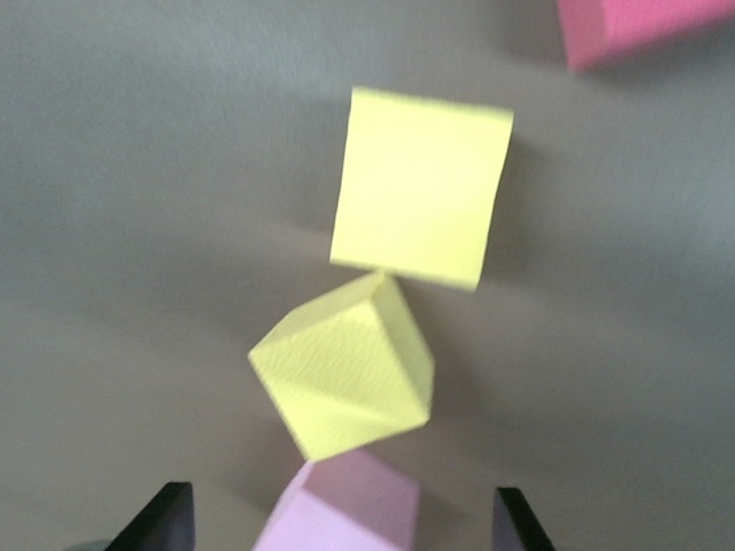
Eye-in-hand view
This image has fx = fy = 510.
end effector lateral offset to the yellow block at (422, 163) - Right by 2.8cm.
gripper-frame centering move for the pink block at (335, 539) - Left by 1.0cm / down by 5.2cm.
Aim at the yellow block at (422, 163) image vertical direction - Up.
